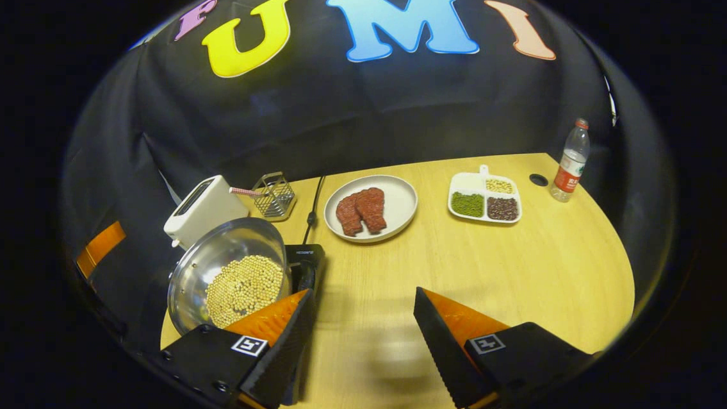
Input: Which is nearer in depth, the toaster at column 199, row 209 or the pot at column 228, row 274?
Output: the pot
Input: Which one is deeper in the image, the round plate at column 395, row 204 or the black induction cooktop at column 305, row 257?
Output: the round plate
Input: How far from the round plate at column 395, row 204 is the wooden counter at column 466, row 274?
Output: 233 millimeters
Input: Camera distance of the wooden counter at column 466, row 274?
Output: 289 millimeters
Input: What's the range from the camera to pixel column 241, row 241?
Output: 323 millimeters
